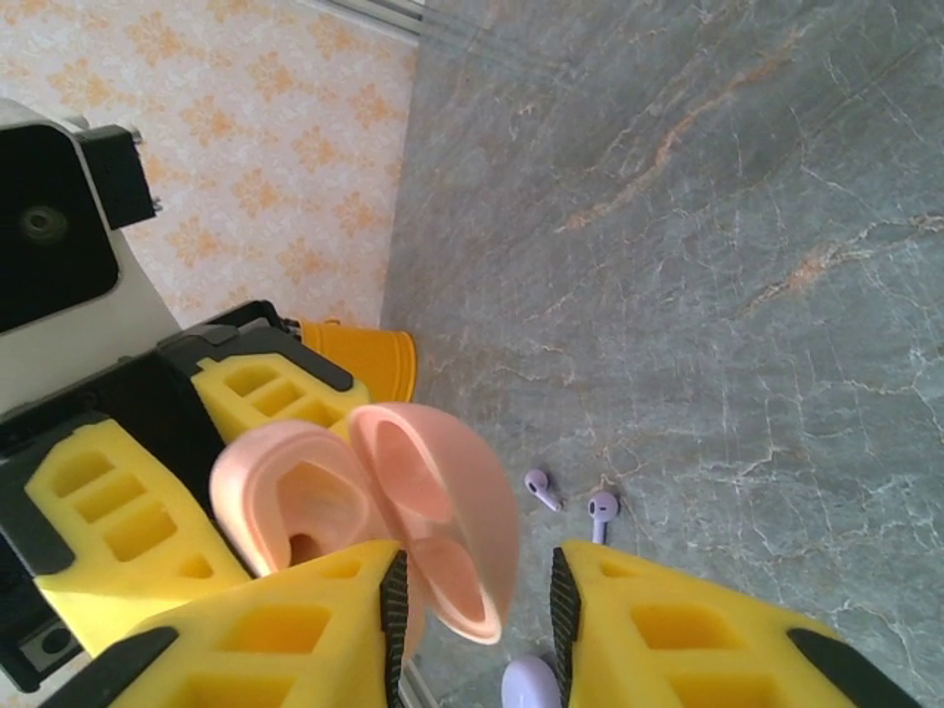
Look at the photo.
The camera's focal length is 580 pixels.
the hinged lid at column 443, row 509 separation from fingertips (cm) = 1.2
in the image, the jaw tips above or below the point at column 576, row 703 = above
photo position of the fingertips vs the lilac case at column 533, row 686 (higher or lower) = higher
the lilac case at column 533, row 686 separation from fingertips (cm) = 29.3
